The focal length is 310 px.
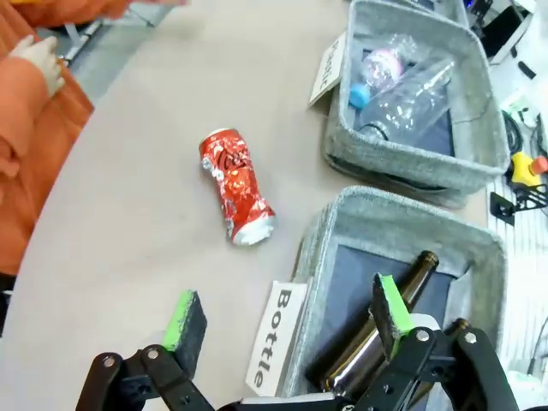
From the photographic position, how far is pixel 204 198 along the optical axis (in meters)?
0.36

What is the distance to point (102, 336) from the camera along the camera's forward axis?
11.31 inches

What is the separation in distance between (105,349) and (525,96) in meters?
1.01

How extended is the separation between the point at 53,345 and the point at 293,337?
0.28 m

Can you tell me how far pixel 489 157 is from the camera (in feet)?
1.11

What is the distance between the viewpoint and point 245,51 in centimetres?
44.9

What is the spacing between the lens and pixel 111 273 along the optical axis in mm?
314

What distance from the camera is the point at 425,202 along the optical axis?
1.280 ft

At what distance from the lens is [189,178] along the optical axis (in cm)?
36.4

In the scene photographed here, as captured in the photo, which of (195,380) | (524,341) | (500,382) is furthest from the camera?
(524,341)

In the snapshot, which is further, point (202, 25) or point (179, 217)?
point (202, 25)

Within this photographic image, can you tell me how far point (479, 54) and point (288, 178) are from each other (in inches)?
14.75

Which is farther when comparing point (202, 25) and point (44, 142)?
point (202, 25)

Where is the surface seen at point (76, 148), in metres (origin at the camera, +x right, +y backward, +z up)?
(-0.271, -0.362, 0.085)

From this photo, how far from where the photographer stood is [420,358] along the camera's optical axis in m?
0.08

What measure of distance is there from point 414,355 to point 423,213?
0.24 meters

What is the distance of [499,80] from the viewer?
62.0cm

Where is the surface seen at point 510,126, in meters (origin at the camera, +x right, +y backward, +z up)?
(0.619, -0.625, 0.219)

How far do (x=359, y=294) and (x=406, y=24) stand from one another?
435mm

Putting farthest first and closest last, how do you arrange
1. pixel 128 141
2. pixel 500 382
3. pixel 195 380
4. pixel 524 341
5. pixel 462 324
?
1. pixel 524 341
2. pixel 128 141
3. pixel 462 324
4. pixel 195 380
5. pixel 500 382

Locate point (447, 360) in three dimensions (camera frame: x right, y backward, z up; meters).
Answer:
(0.059, -0.086, -0.051)

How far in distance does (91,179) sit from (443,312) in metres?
0.47
